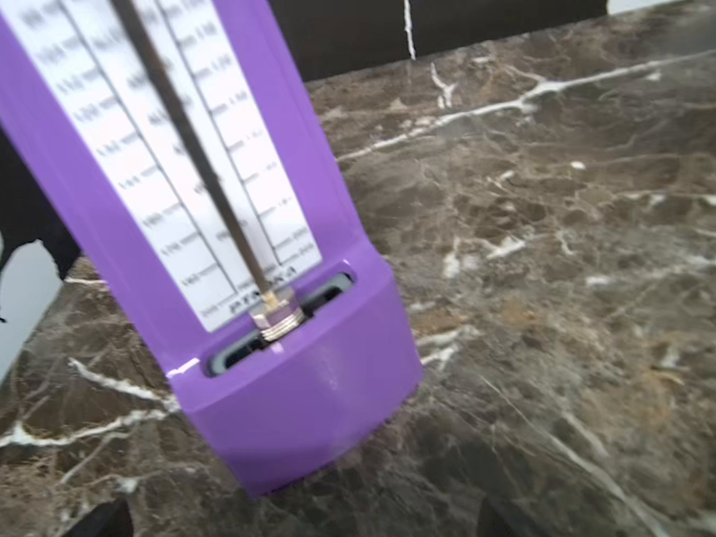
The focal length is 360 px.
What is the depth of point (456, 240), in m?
0.201
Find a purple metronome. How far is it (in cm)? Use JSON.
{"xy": [289, 401], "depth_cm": 12.1}
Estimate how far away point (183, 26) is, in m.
0.070
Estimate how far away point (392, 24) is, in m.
0.332
